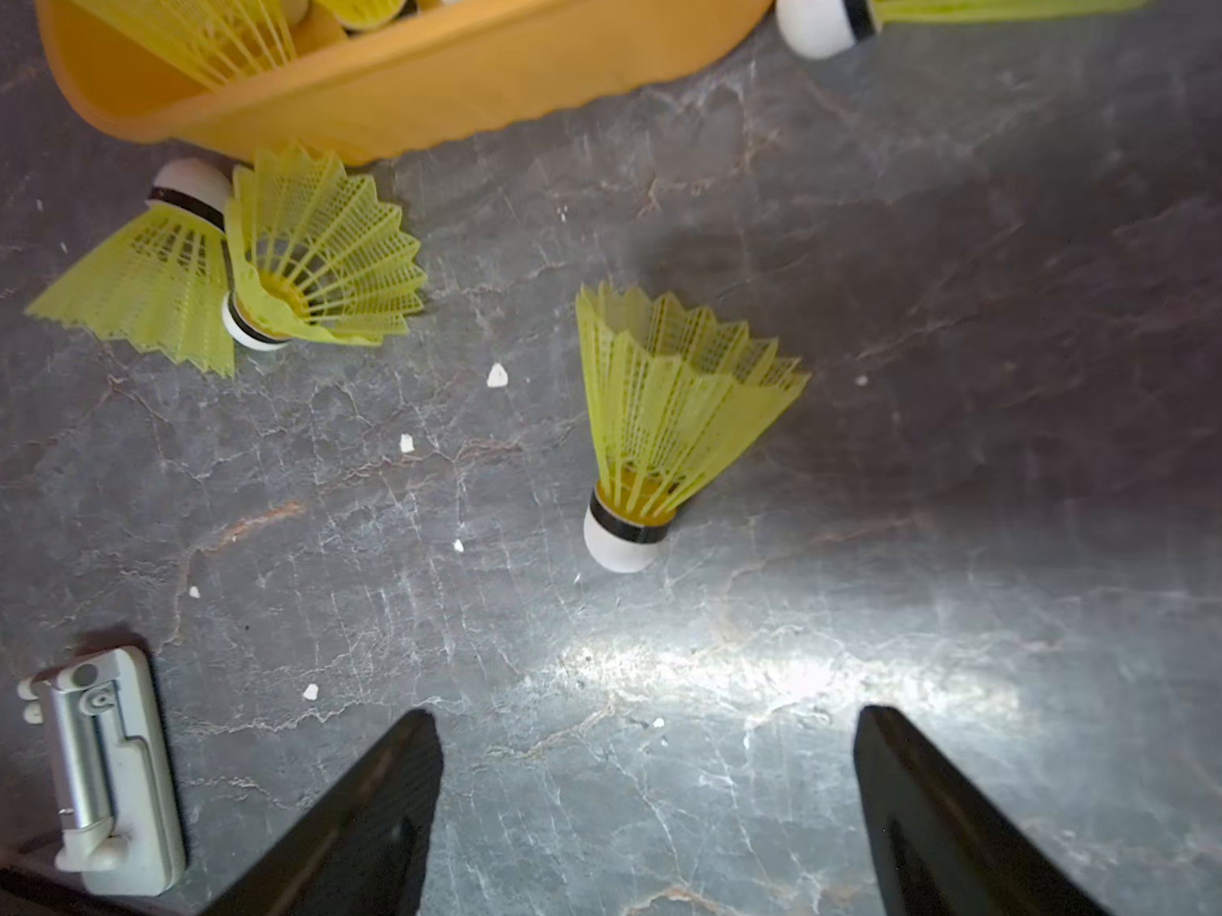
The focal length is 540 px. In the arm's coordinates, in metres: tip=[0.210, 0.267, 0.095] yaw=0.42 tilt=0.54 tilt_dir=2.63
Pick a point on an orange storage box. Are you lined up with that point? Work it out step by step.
Orange storage box: at (568, 36)
Where the gripper would land: (738, 593)
Offset right in the picture ≈ -0.035 m
Offset up in the picture ≈ 0.144 m
Picture right, in the arm's axes = (cos(yaw), sin(yaw)) = (cos(0.42), sin(0.42)) = (0.913, 0.408)
Picture up, in the arm's axes = (-sin(yaw), cos(yaw)) = (-0.408, 0.913)
Move = offset right × picture right + offset up × picture up = -0.035 × (0.913, 0.408) + 0.144 × (-0.408, 0.913) = (-0.091, 0.117) m
New position = tip + move = (0.210, 0.267) + (-0.091, 0.117) = (0.119, 0.384) m
Length of the move = √((-0.091)² + 0.117²) = 0.148 m
Lined up (within 0.02 m)? 0.148 ≥ 0.02, so no
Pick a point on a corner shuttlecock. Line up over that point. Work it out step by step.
Corner shuttlecock: at (323, 252)
Where the gripper would land: (738, 593)
Offset right in the picture ≈ -0.163 m
Offset up in the picture ≈ 0.114 m
Picture right, in the arm's axes = (cos(yaw), sin(yaw)) = (cos(0.42), sin(0.42)) = (0.913, 0.408)
Picture up, in the arm's axes = (-sin(yaw), cos(yaw)) = (-0.408, 0.913)
Move = offset right × picture right + offset up × picture up = -0.163 × (0.913, 0.408) + 0.114 × (-0.408, 0.913) = (-0.195, 0.038) m
New position = tip + move = (0.210, 0.267) + (-0.195, 0.038) = (0.015, 0.305) m
Length of the move = √((-0.195)² + 0.038²) = 0.199 m
Already lined up (within 0.02 m)? 0.199 ≥ 0.02, so no
